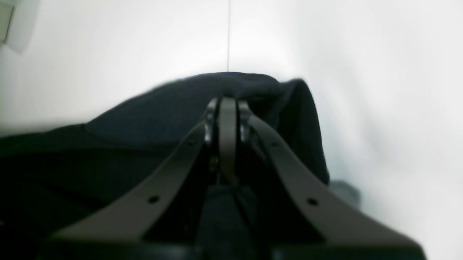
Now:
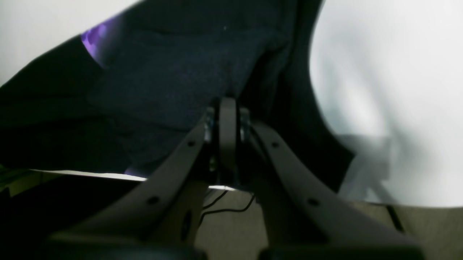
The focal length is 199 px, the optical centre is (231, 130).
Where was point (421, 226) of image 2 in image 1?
out of view
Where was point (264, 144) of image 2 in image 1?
on the gripper
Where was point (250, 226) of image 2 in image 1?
out of view
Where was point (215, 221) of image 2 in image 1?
out of view
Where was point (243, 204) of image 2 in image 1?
out of view
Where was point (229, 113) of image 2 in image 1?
on the gripper
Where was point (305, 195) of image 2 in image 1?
on the gripper
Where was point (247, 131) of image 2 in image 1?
on the gripper
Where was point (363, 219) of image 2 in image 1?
on the gripper
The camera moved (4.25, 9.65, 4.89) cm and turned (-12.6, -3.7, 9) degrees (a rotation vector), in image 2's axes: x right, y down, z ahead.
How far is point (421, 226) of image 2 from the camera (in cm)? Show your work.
Same point in image 1: out of view, so can't triangulate
Depth ≈ 77.5 cm
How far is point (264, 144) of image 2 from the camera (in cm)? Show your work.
Same point in image 1: it moves with the camera, so can't triangulate
Depth ≈ 8.4 cm
